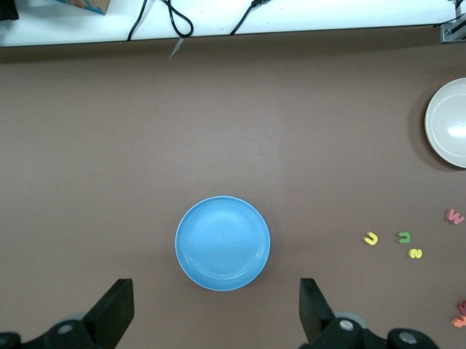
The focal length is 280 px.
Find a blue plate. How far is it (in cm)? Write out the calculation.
Pixel: (222, 240)
Edge pixels: (175, 243), (269, 243)
Size in the image = 269 - 175 = 94 px
Real size ≈ 19.7 cm
Distance from the camera = focal length · real size / size in the image = 280 · 19.7 / 94 = 58.7 cm
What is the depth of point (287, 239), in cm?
61.1
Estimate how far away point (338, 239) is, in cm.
61.2
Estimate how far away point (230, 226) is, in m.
0.605
